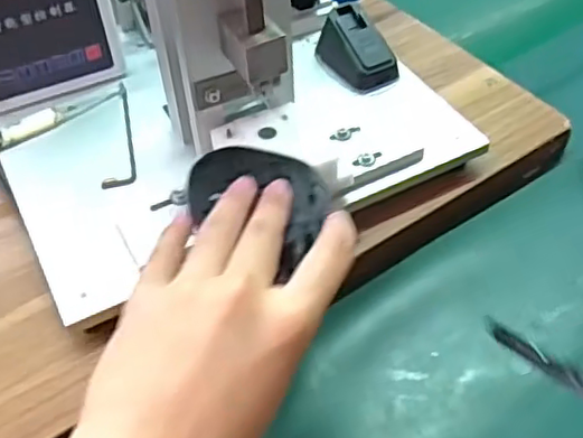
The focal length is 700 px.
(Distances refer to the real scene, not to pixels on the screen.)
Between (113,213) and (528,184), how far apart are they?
30.7 centimetres

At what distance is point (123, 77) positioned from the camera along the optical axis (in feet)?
1.79

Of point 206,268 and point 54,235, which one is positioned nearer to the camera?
point 206,268

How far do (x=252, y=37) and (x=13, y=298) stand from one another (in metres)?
0.22

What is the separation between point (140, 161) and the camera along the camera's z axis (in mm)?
486

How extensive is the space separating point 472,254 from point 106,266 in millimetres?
245

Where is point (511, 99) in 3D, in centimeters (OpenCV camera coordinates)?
(17.8, -9.7, 55.7)

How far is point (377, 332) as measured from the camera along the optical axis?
0.44 meters

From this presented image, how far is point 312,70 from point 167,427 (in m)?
0.34

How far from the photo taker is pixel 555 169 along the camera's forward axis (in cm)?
54.3

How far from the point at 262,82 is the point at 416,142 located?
0.13m

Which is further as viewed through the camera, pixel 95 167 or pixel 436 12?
pixel 436 12

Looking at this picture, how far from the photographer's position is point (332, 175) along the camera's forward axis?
0.43 meters

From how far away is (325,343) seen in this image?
0.44 m

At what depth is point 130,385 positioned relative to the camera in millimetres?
274

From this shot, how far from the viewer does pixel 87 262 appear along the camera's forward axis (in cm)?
42.9

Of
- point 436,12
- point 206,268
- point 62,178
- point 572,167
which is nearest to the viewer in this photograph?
point 206,268

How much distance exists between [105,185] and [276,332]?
23.5 cm

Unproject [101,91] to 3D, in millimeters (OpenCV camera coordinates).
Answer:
(-143, -96, 536)

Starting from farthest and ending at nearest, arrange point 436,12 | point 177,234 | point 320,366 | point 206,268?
point 436,12 > point 320,366 > point 177,234 > point 206,268

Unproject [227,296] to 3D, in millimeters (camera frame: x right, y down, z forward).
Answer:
(-25, 30, 276)

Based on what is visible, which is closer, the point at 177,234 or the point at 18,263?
the point at 177,234

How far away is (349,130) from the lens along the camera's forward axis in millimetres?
485
